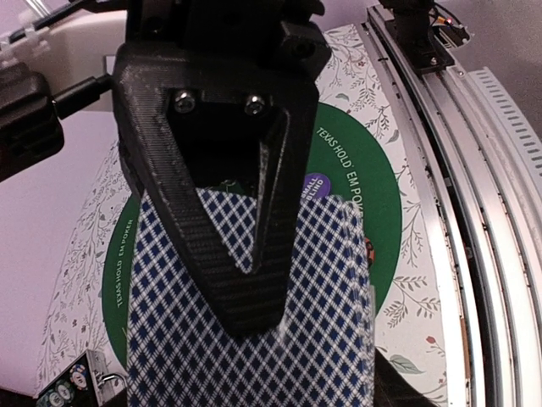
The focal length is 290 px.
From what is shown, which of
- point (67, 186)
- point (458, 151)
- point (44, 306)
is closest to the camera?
point (458, 151)

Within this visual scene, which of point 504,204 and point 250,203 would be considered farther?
point 504,204

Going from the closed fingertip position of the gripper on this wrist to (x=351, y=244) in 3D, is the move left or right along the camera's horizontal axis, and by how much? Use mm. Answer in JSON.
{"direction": "right", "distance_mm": 23}

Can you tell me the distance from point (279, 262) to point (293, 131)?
0.132 feet

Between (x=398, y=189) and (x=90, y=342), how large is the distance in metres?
0.504

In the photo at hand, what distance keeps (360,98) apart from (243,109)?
1.185 ft

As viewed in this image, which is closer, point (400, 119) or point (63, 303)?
point (400, 119)

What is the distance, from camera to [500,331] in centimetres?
17.4

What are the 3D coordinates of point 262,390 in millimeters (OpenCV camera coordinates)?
(-2, 47, 61)

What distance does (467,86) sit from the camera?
316mm

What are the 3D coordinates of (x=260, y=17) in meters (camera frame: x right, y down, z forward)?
(-0.003, -0.057, 0.078)

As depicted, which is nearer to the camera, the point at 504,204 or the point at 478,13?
the point at 504,204

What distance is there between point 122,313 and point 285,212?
40.5 centimetres

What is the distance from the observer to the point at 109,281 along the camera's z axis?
423 millimetres

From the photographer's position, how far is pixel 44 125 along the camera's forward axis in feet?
0.257

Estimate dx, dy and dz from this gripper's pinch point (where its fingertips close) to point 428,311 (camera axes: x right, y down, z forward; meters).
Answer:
(0.142, 0.047, 0.122)

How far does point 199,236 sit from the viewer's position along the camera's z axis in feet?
0.224

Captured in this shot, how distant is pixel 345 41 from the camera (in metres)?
0.503

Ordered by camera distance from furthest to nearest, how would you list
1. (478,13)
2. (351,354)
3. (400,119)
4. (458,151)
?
1. (478,13)
2. (400,119)
3. (458,151)
4. (351,354)

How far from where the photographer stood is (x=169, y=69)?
3.01 inches

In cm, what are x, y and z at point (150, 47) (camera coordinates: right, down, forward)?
(-3.7, -4.7, 7.6)

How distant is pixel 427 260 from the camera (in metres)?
0.241

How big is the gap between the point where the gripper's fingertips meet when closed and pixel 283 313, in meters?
0.034

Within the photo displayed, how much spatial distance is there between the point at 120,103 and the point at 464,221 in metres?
0.309

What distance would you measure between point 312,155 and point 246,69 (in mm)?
292

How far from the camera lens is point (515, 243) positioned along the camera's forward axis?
204mm

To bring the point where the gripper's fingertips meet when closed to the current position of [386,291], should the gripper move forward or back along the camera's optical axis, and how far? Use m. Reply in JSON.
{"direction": "forward", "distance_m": 0.150}
